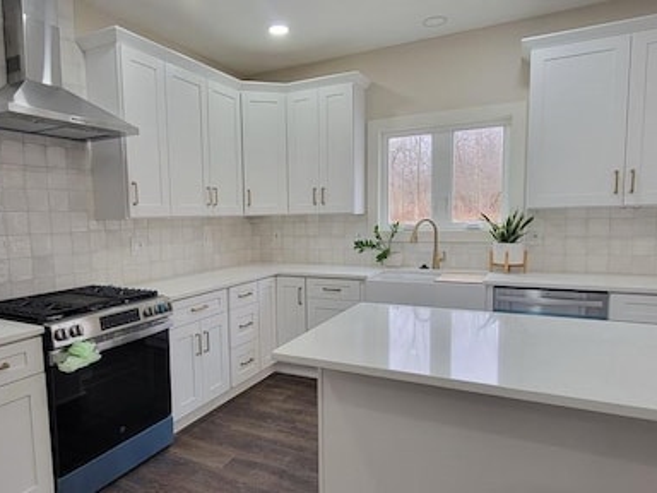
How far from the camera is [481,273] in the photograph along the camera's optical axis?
3.48 metres

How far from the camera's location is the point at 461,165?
3702mm

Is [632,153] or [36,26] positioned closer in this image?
[36,26]

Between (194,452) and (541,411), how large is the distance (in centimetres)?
191

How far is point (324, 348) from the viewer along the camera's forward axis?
154cm

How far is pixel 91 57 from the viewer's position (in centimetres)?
257

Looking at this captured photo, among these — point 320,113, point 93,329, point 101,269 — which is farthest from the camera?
point 320,113

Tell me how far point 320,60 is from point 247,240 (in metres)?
1.78

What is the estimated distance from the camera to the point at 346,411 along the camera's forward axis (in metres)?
1.55

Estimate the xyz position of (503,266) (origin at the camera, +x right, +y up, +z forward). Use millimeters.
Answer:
(1226, -140, 3364)

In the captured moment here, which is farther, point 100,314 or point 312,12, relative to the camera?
point 312,12

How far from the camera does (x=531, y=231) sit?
11.3 feet

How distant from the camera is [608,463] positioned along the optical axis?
1292 millimetres

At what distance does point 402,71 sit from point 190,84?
173cm

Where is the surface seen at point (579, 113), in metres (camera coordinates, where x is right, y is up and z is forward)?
(1.54, 0.83, 3.00)

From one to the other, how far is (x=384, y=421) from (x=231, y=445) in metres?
1.42

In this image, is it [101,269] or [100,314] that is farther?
[101,269]

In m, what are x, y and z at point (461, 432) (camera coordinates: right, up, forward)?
(0.39, -0.57, 1.42)

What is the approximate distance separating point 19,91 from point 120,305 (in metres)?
1.13

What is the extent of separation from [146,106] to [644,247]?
3.38 meters

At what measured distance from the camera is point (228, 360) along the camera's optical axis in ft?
10.1

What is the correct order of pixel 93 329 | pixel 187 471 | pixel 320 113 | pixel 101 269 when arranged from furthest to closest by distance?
1. pixel 320 113
2. pixel 101 269
3. pixel 187 471
4. pixel 93 329

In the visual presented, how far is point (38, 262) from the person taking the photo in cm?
234
